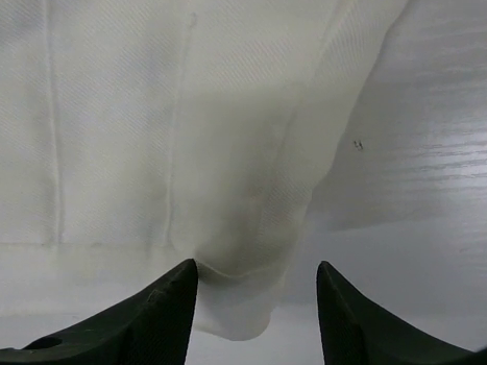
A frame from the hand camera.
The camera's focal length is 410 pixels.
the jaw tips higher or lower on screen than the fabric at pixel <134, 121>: Lower.
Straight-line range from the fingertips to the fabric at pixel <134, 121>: 3 in.
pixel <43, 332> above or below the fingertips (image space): Below.
